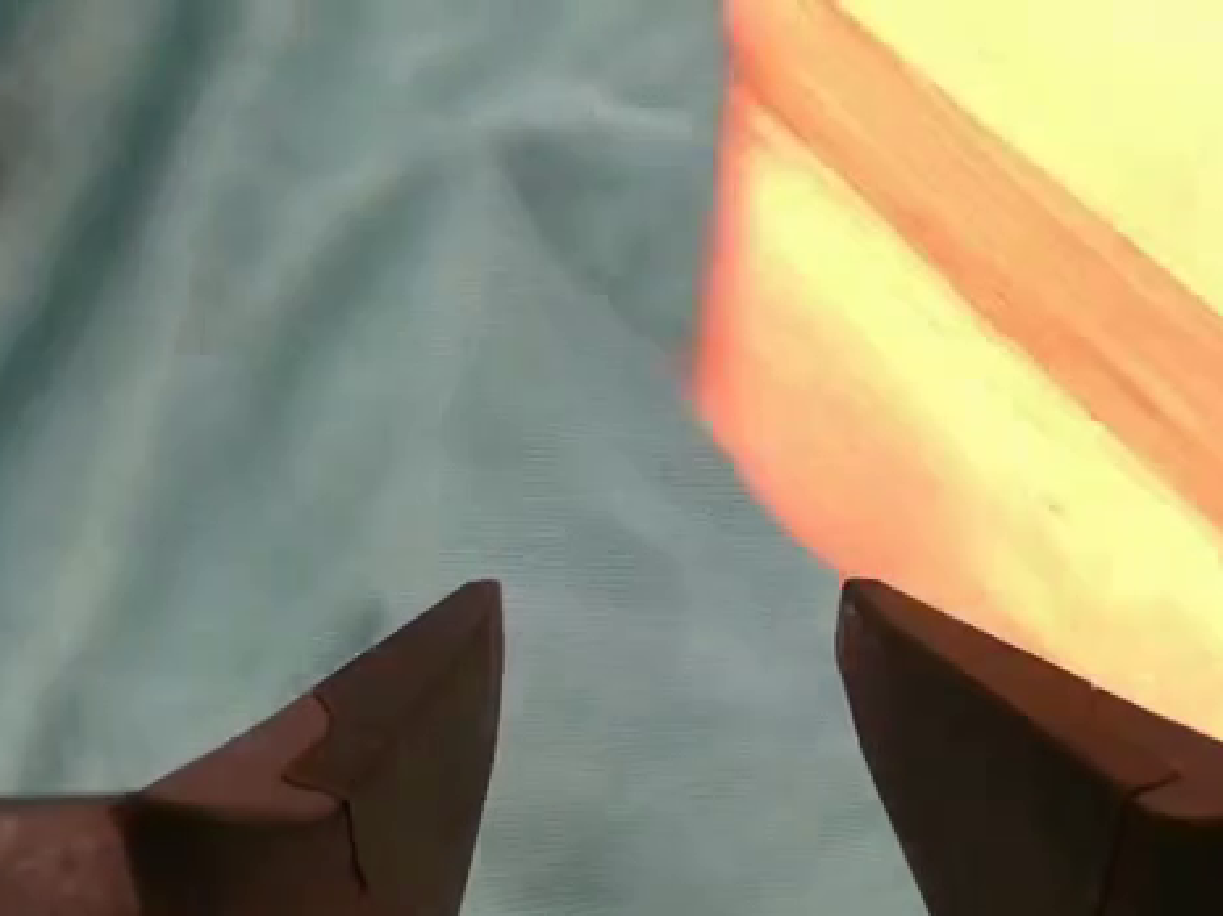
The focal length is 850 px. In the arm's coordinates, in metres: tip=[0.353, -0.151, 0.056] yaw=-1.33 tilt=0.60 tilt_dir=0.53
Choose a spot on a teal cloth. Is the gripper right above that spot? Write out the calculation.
Teal cloth: pixel (253, 390)
Where the gripper would land: (718, 636)
Error right in the picture ≈ -0.105 m
Error up in the picture ≈ 0.057 m
Picture right, in the arm's axes = (cos(yaw), sin(yaw)) = (cos(-1.33), sin(-1.33)) = (0.238, -0.971)
Picture up, in the arm's axes = (-sin(yaw), cos(yaw)) = (0.971, 0.238)
Move = error right × picture right + error up × picture up = -0.105 × (0.238, -0.971) + 0.057 × (0.971, 0.238) = (0.030, 0.116) m
New position = tip + move = (0.353, -0.151) + (0.030, 0.116) = (0.383, -0.035) m
Distance to move = √(0.030² + 0.116²) = 0.120 m
Lined up (within 0.02 m)? 0.120 ≥ 0.02, so no
